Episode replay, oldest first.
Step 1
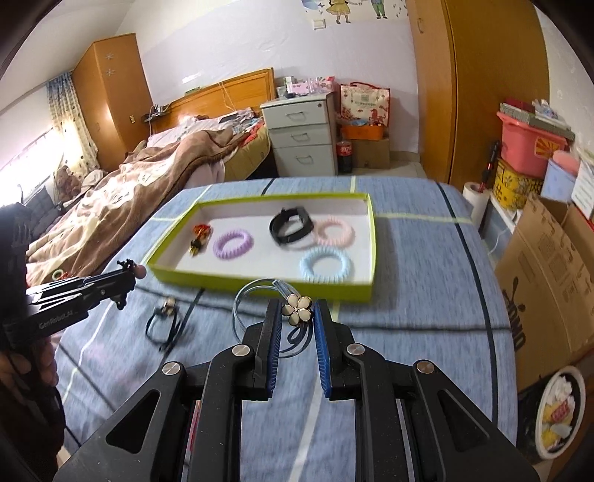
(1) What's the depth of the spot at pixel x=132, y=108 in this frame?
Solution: 153.9cm
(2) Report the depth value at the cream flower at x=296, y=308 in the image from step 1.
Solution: 11.8cm
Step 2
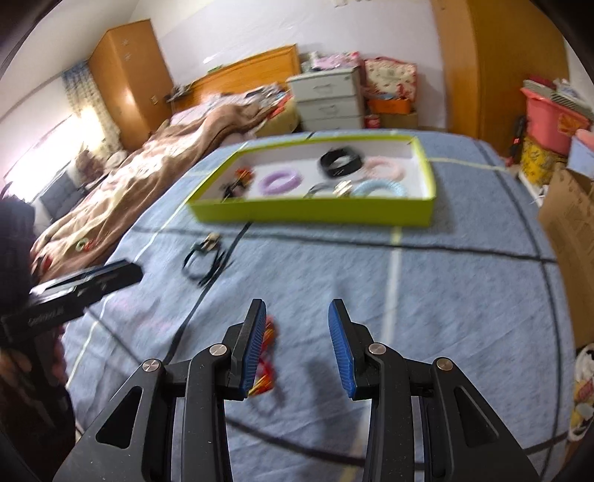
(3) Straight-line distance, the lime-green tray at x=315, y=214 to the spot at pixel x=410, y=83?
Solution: 153.4cm
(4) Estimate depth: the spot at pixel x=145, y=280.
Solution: 23.0cm
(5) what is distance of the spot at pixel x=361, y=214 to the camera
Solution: 19.7cm
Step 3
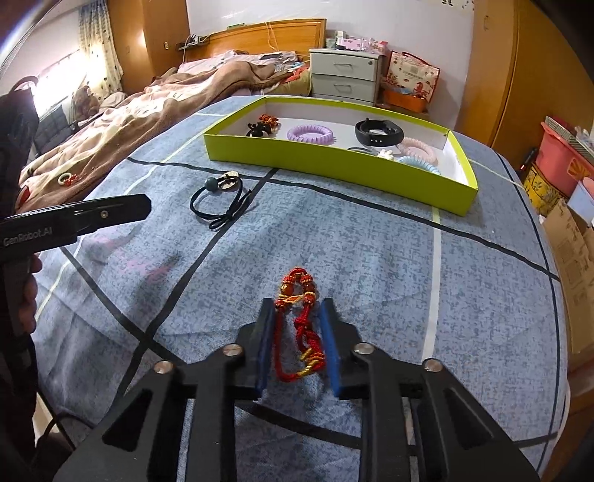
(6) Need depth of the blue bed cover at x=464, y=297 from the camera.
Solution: 12.2cm
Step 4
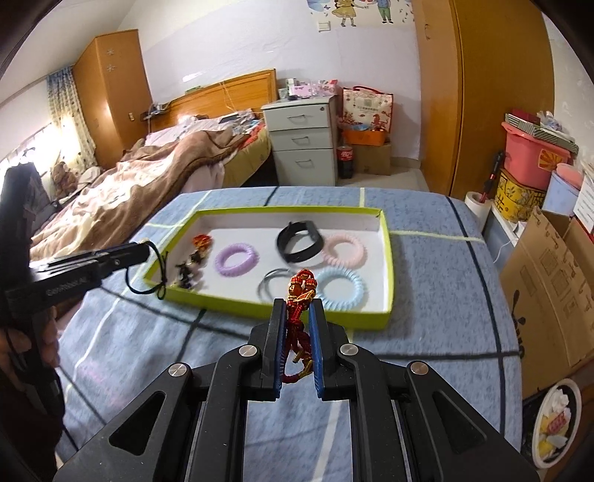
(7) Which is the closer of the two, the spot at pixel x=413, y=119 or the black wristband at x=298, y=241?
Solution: the black wristband at x=298, y=241
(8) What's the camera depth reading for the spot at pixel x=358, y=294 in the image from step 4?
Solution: 21.2cm
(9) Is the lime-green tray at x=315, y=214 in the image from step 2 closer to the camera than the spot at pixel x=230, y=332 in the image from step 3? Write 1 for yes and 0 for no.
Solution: 0
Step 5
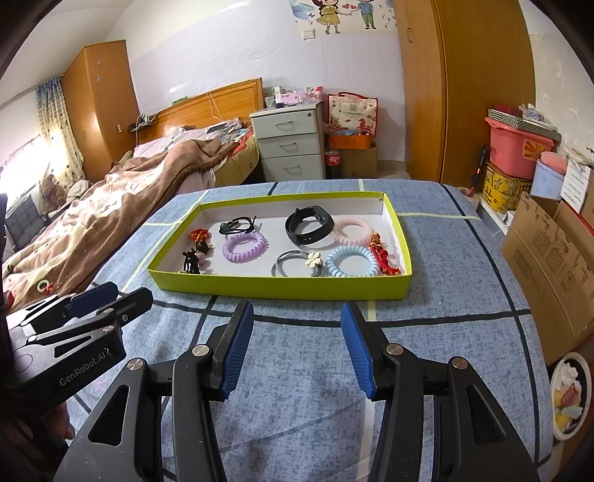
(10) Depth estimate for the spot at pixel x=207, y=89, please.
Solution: 149.3cm
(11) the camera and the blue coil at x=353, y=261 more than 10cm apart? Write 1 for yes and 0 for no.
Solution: 1
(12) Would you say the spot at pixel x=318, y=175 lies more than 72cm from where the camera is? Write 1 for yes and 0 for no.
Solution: 1
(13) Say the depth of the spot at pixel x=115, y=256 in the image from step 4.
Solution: 14.4cm
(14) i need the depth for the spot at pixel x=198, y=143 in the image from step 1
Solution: 89.8cm
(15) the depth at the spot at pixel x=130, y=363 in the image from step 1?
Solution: 18.3cm
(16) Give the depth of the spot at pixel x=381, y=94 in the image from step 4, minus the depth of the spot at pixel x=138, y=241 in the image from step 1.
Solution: 79.2cm
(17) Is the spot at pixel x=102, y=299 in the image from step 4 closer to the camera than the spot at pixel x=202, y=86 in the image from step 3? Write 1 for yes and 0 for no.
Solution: 1
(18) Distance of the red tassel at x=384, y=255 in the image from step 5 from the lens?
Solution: 21.5cm
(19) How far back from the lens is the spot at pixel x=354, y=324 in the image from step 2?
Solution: 9.4cm
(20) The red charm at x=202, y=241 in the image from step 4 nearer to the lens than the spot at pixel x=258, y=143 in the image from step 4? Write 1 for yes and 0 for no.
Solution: 1
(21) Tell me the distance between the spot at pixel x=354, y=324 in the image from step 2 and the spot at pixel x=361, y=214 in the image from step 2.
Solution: 12.6cm
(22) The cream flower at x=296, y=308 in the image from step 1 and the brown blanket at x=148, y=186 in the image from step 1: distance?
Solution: 98.1cm
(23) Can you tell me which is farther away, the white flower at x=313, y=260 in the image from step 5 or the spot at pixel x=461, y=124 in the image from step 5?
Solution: the spot at pixel x=461, y=124 in the image from step 5
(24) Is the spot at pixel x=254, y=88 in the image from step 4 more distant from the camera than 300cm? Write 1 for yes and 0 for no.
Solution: 0
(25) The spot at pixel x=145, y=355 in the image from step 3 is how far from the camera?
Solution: 10.4cm
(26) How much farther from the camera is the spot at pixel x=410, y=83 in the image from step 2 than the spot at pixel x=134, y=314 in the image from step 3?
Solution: 94.1cm
